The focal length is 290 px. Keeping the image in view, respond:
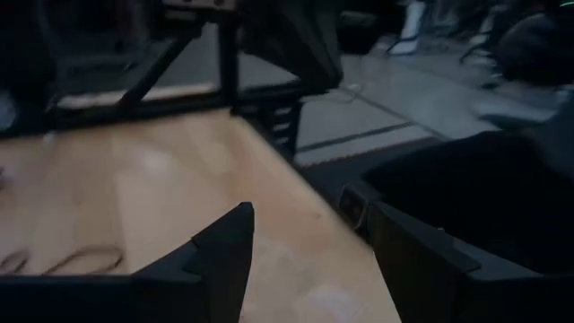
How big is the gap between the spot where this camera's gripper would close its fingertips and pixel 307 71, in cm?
10.5

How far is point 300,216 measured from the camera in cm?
38.0

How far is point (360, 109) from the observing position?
2654 millimetres

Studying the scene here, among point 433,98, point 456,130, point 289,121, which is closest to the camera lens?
point 289,121

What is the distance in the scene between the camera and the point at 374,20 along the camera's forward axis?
24.3 cm

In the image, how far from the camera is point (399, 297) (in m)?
0.085

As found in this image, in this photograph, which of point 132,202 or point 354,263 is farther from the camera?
point 132,202

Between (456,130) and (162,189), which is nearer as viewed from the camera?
(162,189)

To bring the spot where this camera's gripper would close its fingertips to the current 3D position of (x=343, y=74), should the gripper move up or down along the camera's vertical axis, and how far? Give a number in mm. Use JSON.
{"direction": "up", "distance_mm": 72}

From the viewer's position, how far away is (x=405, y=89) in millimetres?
3199

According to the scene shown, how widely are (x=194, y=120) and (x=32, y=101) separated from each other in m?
0.265

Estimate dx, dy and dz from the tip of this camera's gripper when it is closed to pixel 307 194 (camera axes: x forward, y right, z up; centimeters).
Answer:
(31.2, 1.6, -2.5)

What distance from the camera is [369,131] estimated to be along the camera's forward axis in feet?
7.456

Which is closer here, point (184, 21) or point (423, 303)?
point (423, 303)

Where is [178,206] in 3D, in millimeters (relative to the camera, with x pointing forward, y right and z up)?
(379, -145, -56)

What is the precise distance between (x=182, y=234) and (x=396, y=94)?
307.2 cm

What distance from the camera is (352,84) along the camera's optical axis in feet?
10.538

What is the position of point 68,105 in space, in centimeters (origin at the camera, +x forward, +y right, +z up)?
(55.7, -42.8, 11.4)

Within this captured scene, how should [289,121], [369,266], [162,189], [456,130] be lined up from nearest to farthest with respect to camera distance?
[369,266]
[162,189]
[289,121]
[456,130]

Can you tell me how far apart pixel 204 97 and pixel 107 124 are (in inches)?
7.99

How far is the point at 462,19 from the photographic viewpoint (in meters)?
4.482

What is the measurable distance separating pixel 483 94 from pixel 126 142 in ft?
12.377

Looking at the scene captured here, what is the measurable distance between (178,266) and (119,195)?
0.390 m

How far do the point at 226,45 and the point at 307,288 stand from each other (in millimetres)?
503

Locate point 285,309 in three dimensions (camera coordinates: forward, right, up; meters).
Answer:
(0.272, -0.003, -0.136)

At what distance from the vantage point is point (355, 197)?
0.346 meters

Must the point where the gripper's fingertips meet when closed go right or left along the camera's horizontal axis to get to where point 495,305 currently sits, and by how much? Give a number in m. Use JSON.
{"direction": "right", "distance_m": 0.027}
